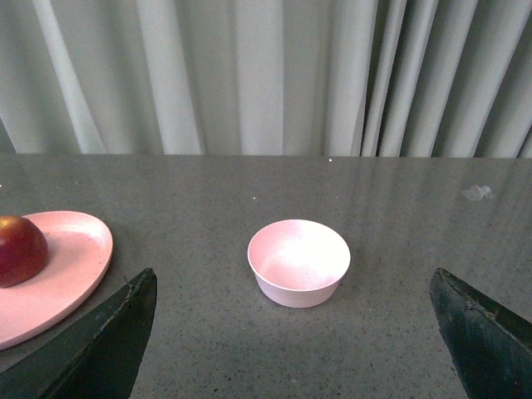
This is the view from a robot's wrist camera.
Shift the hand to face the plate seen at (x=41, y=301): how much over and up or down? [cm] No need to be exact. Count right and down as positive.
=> [-27, 22]
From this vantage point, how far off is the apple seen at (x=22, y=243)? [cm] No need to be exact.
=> 40
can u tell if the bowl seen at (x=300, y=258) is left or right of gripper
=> right
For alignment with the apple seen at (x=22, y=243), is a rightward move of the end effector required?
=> No
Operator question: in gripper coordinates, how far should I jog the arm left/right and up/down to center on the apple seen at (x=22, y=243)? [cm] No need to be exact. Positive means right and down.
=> [-30, 17]
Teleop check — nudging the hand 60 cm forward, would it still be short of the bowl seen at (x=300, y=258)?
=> No
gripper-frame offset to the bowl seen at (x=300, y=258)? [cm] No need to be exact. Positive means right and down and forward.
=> [4, 22, 28]
